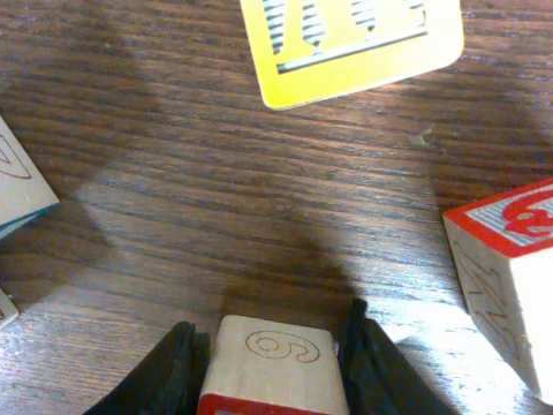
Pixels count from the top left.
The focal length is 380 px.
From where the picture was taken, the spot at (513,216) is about 8 cm away.
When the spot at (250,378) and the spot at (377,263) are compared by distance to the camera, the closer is the spot at (250,378).
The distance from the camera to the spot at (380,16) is 6 cm.
